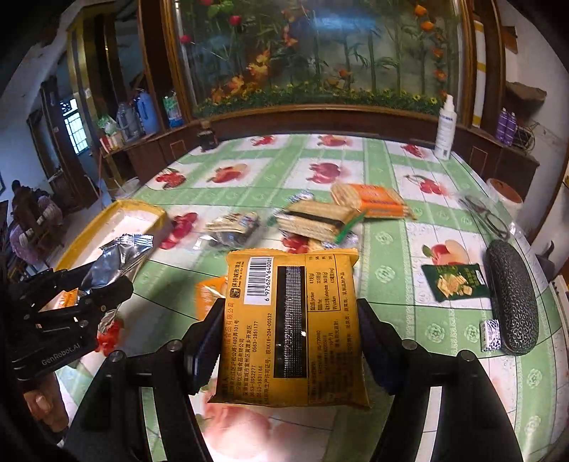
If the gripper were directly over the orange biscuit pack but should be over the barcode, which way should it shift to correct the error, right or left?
left
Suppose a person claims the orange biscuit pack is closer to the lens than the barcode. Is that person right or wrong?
wrong
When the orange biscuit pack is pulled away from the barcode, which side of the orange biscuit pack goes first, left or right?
right
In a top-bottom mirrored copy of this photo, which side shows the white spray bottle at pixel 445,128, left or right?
right
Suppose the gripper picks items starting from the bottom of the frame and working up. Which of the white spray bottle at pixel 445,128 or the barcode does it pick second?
the white spray bottle
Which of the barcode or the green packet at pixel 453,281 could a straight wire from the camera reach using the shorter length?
the barcode
